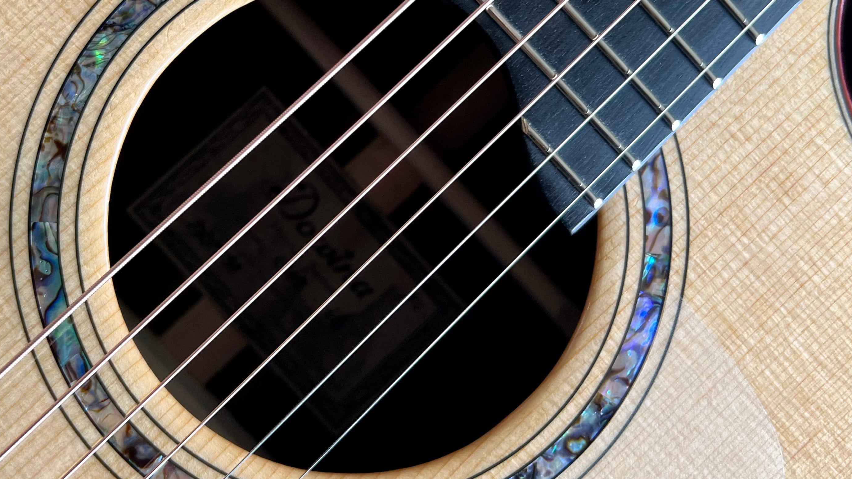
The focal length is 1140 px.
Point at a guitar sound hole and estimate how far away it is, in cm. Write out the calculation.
Pixel: (380, 291)
Edges: (224, 20), (461, 443)
Apparent span = sqrt((461 - 224)**2 + (443 - 20)**2) = 485 px
True span ~ 11.1 cm
Depth = focal length * true span / apparent span = 1140 * 11.1 / 485 = 26.1 cm
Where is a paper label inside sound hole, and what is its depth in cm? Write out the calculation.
Pixel: (304, 272)
Edges: (195, 148), (396, 374)
Apparent span = sqrt((396 - 195)**2 + (374 - 148)**2) = 302 px
True span ~ 6.8 cm
Depth = focal length * true span / apparent span = 1140 * 6.8 / 302 = 25.7 cm
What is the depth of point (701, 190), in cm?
23.1
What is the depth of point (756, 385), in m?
0.23
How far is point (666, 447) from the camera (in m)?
0.23
